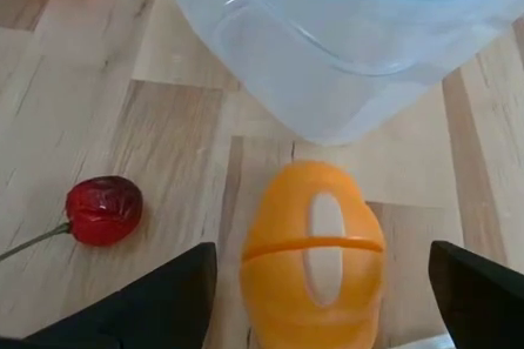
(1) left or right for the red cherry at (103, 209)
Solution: left
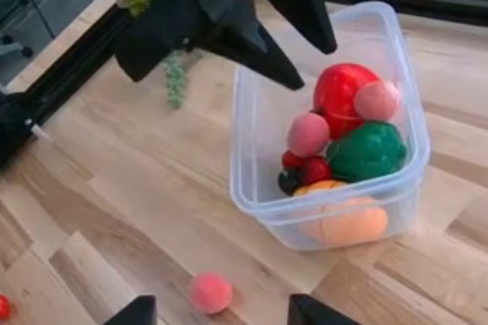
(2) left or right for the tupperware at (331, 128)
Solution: right
